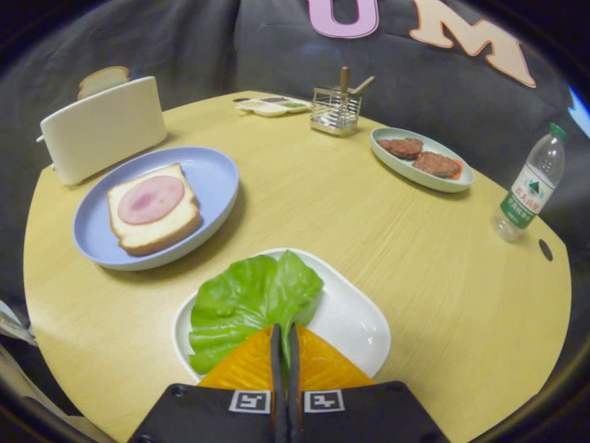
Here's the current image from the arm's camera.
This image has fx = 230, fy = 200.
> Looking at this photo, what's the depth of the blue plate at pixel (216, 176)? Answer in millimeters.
276
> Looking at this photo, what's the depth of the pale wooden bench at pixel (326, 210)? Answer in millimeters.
270
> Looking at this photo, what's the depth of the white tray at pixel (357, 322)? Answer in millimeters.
164
